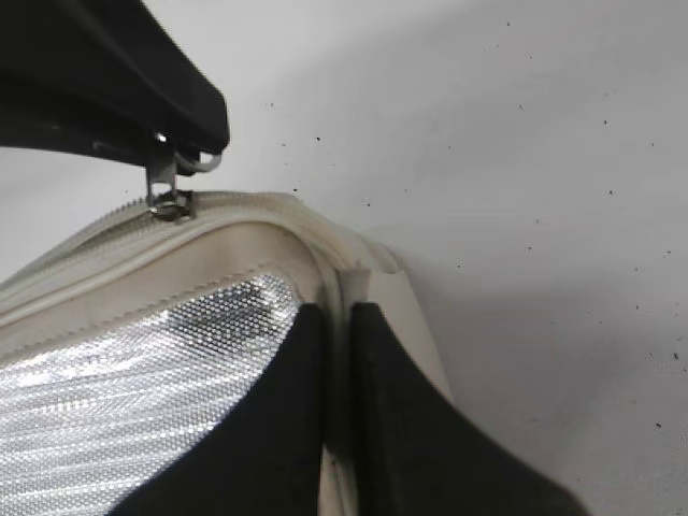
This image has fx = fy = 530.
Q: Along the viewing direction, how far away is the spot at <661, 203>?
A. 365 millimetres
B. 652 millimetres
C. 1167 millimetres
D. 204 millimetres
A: D.
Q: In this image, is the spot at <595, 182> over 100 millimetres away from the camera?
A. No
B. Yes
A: B.
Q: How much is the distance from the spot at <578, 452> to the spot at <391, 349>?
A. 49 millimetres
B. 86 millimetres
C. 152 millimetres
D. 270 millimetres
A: C.
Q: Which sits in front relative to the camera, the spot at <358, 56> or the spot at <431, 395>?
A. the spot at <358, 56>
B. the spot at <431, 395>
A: B.
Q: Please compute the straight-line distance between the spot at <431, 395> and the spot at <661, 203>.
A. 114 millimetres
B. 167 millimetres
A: B.
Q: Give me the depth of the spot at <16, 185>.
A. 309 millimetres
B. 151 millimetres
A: A.
